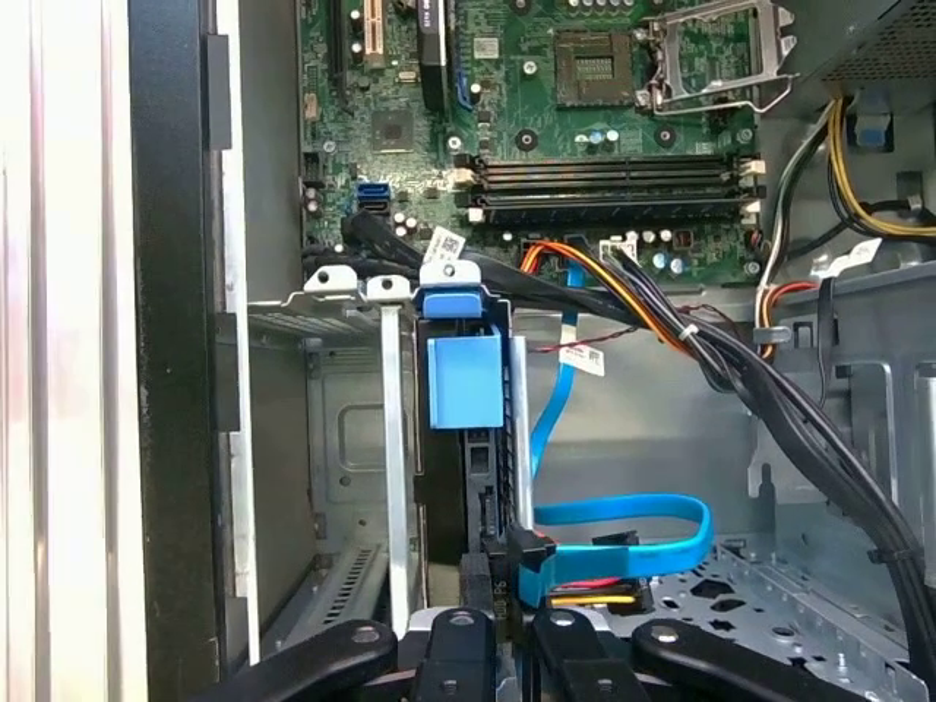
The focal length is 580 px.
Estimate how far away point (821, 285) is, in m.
0.251
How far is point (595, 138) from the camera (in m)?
0.305
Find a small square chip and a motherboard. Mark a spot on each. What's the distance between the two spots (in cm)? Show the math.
Small square chip: pixel (593, 59), depth ~ 31.2 cm
Motherboard: pixel (489, 120), depth ~ 31.1 cm
Difference in the image plane ~ 6.6 cm
Depth difference = 31.2 - 31.1 = 0.1 cm
Distance = sqrt(difference in the image plane**2 + depth difference**2) = sqrt(6.6**2 + 0.1**2) = 6.6 cm
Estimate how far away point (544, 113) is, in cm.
31.2
